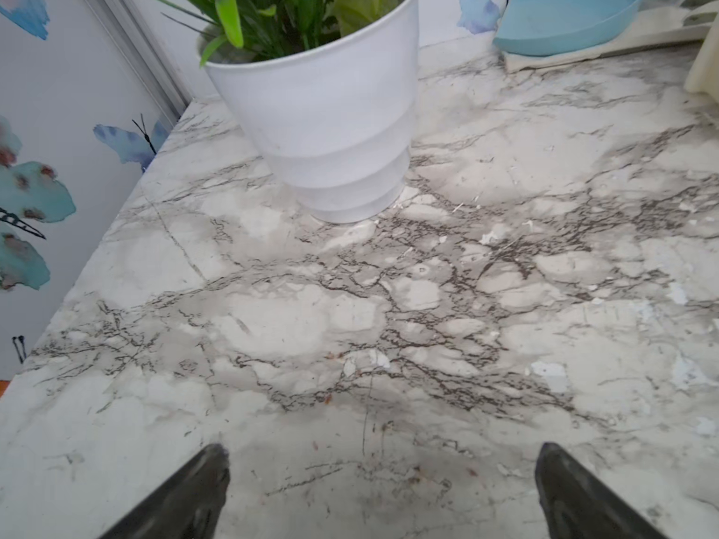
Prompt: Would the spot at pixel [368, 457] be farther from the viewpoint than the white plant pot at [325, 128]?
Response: No

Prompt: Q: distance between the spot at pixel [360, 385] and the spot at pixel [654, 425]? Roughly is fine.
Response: 13 cm

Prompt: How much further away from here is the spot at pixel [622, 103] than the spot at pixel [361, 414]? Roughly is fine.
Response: 9 cm

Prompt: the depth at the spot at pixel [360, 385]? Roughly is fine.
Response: 17 cm

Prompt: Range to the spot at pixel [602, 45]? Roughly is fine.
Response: 29 cm

